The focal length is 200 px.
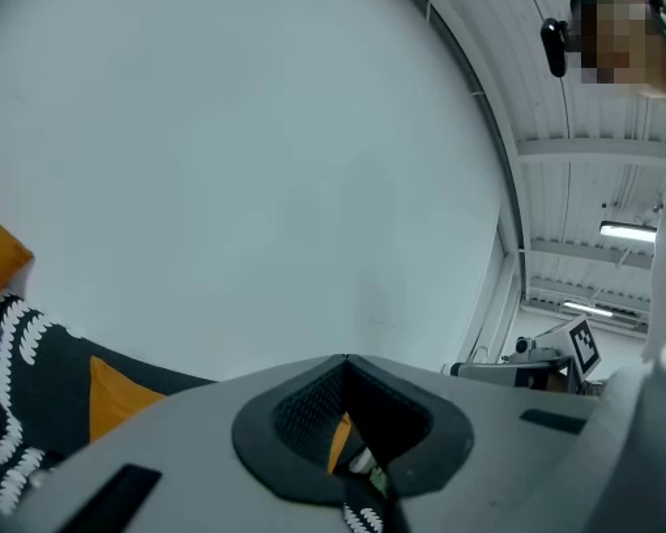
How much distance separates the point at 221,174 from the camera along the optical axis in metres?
0.368

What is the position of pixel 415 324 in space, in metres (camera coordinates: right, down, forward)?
(0.382, 0.273, 0.848)

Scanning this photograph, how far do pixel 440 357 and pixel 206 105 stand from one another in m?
1.560

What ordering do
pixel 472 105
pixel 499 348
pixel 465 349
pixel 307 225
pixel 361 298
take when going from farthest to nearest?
pixel 499 348 → pixel 465 349 → pixel 472 105 → pixel 361 298 → pixel 307 225

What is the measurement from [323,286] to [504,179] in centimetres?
230.3

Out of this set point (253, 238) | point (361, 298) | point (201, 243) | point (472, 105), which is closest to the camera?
point (201, 243)

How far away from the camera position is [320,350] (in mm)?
573

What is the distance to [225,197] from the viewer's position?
383mm

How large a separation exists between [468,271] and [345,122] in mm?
1170

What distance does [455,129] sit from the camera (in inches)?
33.75

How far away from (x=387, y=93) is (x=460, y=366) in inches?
33.44

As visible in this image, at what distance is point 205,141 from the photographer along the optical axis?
335 mm

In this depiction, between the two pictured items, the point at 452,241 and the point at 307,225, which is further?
the point at 452,241

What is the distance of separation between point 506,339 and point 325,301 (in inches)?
158.17

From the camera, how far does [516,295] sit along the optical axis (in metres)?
2.852

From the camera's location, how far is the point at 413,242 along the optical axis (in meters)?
0.749

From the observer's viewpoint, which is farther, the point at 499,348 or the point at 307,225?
the point at 499,348

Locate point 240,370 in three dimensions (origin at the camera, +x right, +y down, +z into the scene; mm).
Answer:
(-233, 262, 442)

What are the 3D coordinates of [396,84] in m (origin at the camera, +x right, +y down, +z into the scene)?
(0.243, -0.725, 0.581)

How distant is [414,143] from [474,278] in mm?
1092

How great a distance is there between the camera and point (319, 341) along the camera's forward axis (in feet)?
1.859

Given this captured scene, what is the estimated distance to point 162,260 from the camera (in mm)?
331

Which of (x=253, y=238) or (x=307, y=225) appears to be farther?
(x=307, y=225)
